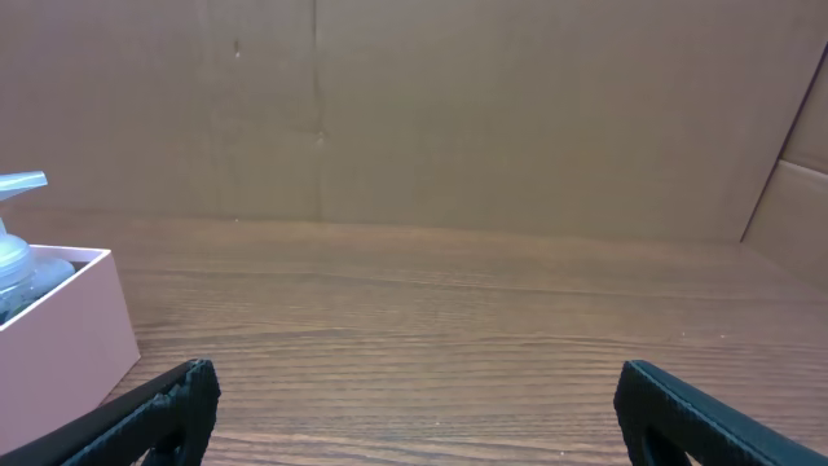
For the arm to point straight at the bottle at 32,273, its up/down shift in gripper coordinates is 6.8 centimeters down.
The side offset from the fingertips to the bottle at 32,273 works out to 24.9 centimeters left.
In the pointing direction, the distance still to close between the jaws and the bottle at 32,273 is 16.3 centimeters.
